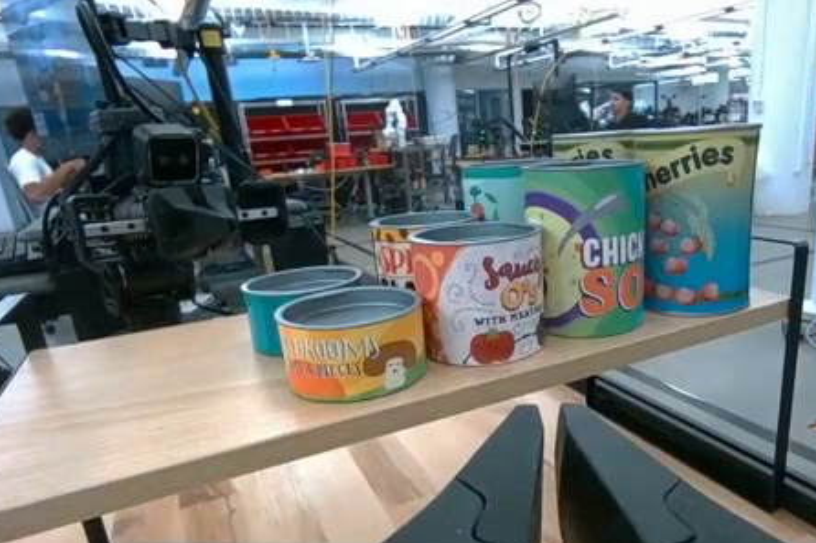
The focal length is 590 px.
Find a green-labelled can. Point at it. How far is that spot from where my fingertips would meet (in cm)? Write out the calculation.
Where the fingertips would meet: at (548, 431), depth ≈ 10.9 cm
Green-labelled can: at (584, 192), depth ≈ 28.7 cm
Forward = object depth - fingertip depth = 28.7 - 10.9 = 17.8 cm
Right of the fingertips ≈ 3.5 cm
Down from the fingertips ≈ -8.6 cm
Distance = √(forward² + right² + down²) = √(17.8² + 3.5² + (-8.6)²) = 20.1 cm
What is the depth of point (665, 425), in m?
0.492
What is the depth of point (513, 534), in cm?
6.0
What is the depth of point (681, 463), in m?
0.478
